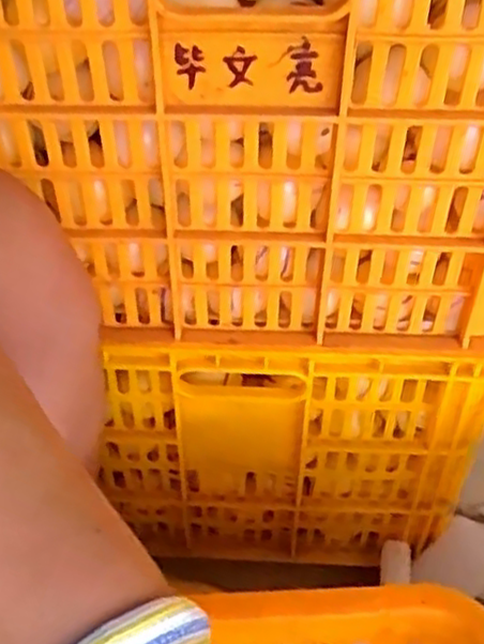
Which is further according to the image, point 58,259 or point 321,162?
point 321,162

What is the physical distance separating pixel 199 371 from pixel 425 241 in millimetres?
205

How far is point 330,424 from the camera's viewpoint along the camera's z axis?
2.032 feet

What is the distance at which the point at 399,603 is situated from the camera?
15.37 inches

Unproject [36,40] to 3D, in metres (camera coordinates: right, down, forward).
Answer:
(-0.111, -0.153, 0.392)

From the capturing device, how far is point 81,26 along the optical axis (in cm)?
38.1

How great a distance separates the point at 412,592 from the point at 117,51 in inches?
12.90

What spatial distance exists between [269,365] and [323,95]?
0.217 metres

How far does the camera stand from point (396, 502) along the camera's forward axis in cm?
68.8

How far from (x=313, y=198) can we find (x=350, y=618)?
0.247 meters

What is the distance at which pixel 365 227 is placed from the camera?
1.605 ft

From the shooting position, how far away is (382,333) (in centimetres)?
54.4

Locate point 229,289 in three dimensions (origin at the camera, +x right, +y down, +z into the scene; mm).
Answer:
(-9, -23, 519)

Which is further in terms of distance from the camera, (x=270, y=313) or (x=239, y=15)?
(x=270, y=313)

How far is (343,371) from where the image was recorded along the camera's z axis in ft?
1.831

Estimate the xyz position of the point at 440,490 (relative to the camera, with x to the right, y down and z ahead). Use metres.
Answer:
(0.174, 0.148, 0.666)

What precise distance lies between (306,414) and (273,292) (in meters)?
0.124

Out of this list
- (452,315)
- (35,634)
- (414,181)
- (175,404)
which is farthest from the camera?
(175,404)

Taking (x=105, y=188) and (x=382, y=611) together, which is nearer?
(x=382, y=611)

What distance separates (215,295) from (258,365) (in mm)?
65

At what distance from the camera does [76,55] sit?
1.307ft

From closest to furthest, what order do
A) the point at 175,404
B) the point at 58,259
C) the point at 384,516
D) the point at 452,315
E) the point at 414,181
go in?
the point at 58,259 → the point at 414,181 → the point at 452,315 → the point at 175,404 → the point at 384,516

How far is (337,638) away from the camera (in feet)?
1.289
